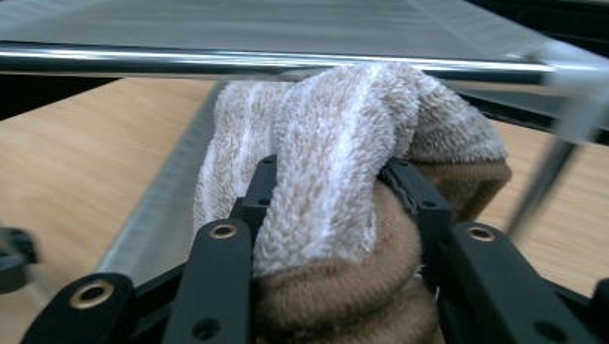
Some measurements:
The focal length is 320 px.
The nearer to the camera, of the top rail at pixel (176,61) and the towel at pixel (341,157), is the towel.
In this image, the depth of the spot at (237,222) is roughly 7.6 centimeters.
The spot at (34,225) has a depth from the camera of 29.8 centimeters.
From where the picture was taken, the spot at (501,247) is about 6.7 centimeters away.
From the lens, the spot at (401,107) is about 9.0 centimeters away.
